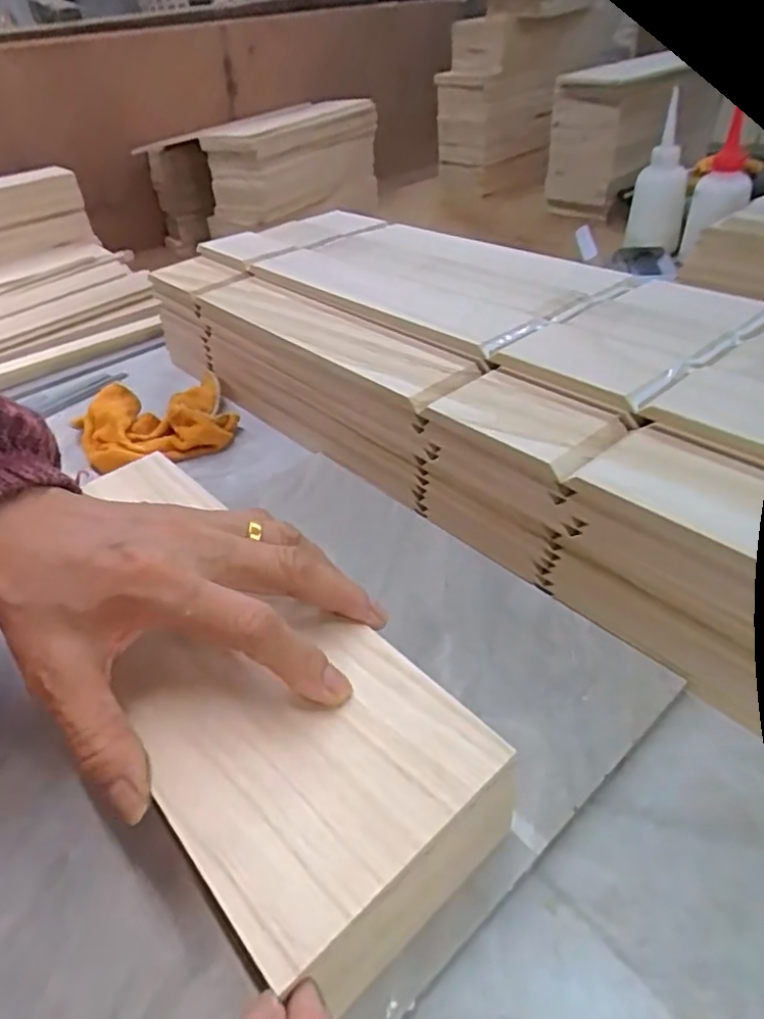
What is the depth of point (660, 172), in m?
0.711
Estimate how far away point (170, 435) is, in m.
0.514
